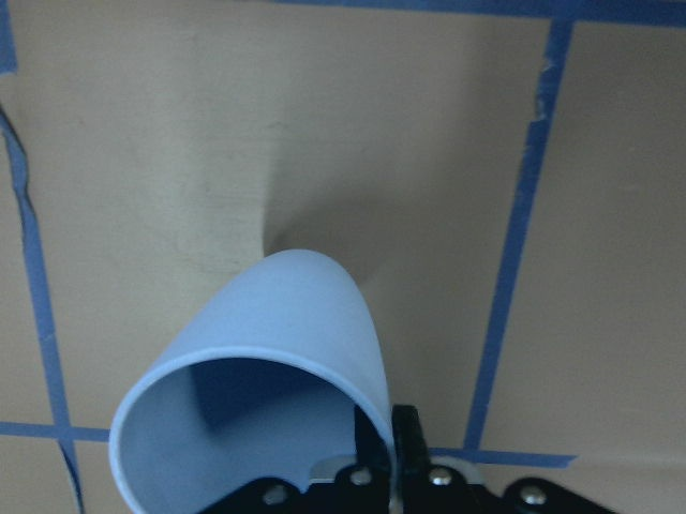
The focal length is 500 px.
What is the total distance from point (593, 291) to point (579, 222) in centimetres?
4.2

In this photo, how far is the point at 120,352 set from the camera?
280mm

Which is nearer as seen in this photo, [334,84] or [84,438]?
[334,84]

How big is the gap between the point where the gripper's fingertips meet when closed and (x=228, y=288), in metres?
0.073

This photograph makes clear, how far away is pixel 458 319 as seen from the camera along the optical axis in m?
0.274

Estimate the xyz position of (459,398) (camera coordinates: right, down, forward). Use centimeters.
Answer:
(6.6, 8.4, 29.2)

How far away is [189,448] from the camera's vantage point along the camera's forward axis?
0.555 ft

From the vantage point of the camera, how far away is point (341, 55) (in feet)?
0.746

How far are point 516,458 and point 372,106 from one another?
0.751 ft

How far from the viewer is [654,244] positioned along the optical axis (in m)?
0.260

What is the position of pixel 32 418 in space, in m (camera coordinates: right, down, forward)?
(-0.189, 0.097, 0.295)

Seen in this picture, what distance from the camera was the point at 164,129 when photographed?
0.238 metres

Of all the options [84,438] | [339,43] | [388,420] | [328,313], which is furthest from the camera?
[84,438]

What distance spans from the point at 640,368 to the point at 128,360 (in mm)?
294

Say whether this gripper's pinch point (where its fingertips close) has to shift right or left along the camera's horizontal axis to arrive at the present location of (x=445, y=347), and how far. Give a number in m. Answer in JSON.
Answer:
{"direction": "right", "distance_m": 0.043}

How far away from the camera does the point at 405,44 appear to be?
0.742 feet

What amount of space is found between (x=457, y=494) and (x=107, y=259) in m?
0.221

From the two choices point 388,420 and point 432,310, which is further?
point 432,310

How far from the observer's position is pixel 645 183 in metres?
0.249

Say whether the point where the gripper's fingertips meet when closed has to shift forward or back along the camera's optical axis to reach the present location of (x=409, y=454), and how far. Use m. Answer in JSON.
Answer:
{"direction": "back", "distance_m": 0.034}

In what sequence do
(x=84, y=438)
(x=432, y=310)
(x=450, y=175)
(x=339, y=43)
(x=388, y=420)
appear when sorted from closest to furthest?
(x=388, y=420) → (x=339, y=43) → (x=450, y=175) → (x=432, y=310) → (x=84, y=438)

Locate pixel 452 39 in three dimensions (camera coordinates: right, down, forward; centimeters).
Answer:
(4.8, -9.9, 22.5)

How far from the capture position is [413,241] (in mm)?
258

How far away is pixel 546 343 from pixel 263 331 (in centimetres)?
20.0

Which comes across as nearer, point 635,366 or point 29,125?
point 29,125

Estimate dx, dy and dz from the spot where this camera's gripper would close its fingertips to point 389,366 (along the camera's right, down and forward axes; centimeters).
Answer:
(1.2, 0.5, 12.3)

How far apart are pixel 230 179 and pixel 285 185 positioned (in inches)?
1.07
